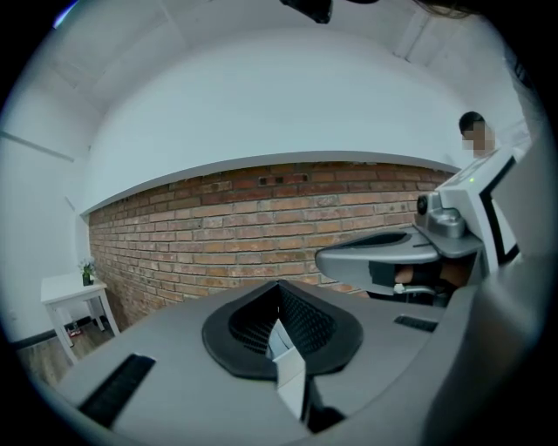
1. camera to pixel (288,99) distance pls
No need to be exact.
46 centimeters
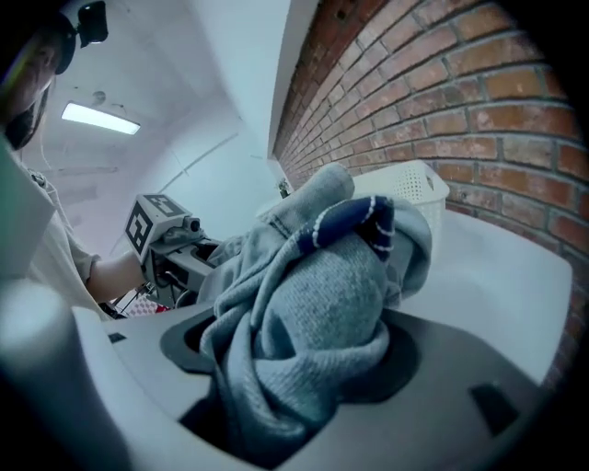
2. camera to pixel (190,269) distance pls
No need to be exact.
12 centimeters
